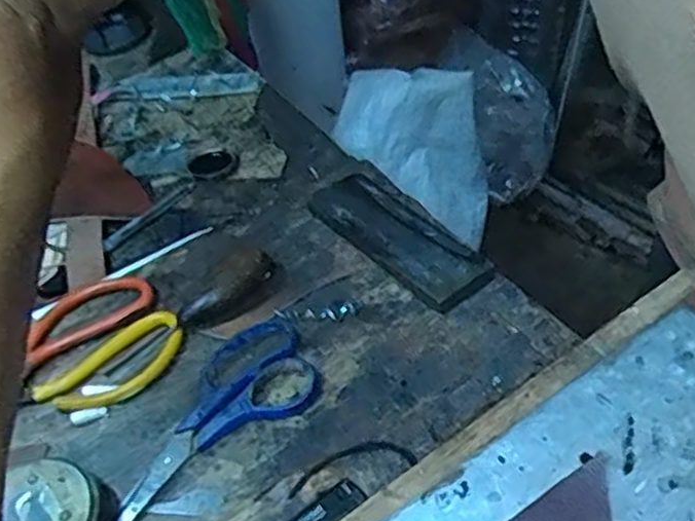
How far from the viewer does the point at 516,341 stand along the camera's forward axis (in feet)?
1.50

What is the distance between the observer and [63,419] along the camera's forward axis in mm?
468

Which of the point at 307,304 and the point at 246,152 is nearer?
the point at 307,304

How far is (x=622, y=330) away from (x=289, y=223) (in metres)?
0.27

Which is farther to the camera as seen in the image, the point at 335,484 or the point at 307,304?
the point at 307,304

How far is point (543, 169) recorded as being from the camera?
1626 mm

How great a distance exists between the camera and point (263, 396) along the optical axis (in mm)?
462

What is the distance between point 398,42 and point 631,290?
81.3 centimetres

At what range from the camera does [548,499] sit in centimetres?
35.7

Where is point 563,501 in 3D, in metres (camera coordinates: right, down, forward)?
(0.109, 0.122, 0.355)

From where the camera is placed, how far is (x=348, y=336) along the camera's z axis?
0.48 m

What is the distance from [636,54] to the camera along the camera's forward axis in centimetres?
27.4

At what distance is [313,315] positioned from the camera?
49.6 centimetres

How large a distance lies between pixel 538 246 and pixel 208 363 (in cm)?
134.1

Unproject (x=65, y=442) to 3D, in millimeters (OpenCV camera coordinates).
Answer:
(-171, 111, 460)

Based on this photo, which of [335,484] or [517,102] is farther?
[517,102]

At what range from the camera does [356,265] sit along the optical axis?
52.5 centimetres

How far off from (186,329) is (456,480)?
0.22 m

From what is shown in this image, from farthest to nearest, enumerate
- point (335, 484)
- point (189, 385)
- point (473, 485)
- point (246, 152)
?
point (246, 152)
point (189, 385)
point (335, 484)
point (473, 485)

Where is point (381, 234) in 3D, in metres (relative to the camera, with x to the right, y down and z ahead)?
(0.025, -0.018, 0.523)

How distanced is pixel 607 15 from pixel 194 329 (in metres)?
0.33

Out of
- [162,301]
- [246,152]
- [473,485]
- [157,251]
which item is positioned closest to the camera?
[473,485]

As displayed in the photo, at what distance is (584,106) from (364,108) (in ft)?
2.87
